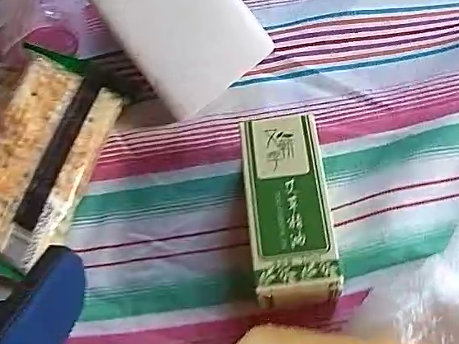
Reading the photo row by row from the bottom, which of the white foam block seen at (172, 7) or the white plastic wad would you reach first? the white plastic wad
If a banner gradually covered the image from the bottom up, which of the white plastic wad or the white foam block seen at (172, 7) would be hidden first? the white plastic wad
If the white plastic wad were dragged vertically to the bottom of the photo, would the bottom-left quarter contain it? no
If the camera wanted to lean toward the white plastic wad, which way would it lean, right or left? right
